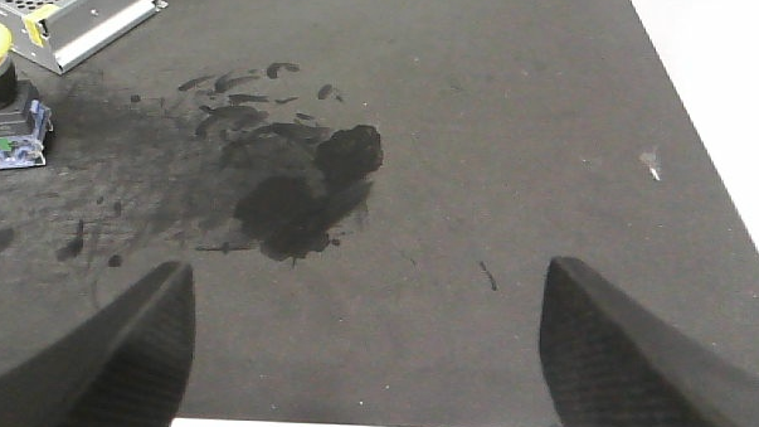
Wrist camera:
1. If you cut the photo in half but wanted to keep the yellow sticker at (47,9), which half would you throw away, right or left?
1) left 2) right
2) right
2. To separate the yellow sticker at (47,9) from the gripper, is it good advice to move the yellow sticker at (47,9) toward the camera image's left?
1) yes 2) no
1) yes
